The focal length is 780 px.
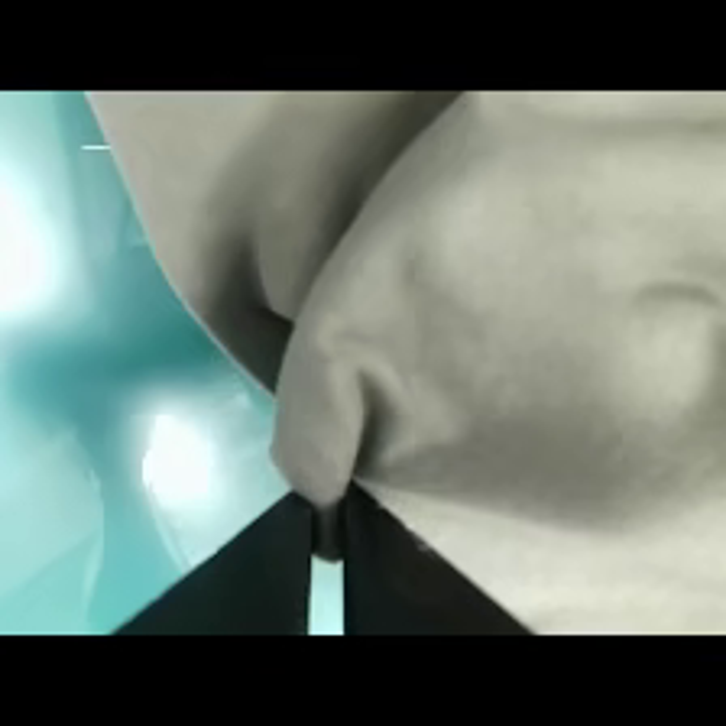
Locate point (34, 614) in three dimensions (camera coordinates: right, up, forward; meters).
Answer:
(-0.073, -0.057, 0.187)

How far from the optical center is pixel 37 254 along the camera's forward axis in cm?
15.9

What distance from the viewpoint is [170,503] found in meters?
0.185

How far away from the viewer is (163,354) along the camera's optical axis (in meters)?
0.171

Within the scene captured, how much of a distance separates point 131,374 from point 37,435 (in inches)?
1.00

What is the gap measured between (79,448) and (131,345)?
0.090 ft

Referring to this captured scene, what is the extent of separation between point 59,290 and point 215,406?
4.2cm

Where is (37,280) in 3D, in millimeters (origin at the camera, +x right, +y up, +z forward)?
(-62, 20, 161)

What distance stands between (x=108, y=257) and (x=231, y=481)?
2.36 inches

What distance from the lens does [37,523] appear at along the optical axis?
0.589ft

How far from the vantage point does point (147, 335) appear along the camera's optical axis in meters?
0.168

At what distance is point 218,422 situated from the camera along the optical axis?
0.180 m

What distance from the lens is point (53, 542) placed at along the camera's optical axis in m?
0.182

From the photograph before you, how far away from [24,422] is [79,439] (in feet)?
0.040

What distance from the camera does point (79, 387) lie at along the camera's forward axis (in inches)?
6.69

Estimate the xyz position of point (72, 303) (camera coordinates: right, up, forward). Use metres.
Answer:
(-0.056, 0.015, 0.163)

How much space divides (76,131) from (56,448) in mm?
69

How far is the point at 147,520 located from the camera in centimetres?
18.5
